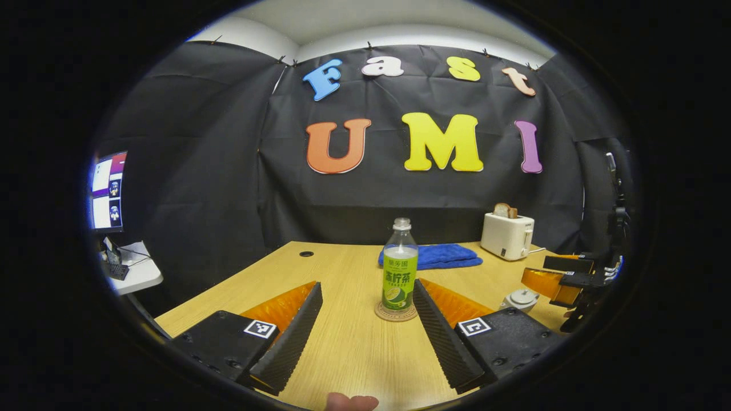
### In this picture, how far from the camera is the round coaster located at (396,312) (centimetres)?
About 27.0 cm.

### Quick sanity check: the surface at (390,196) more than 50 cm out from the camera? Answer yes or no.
Yes.

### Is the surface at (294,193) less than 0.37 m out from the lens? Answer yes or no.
No.

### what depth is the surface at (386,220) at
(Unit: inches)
About 27.2 in from the camera.

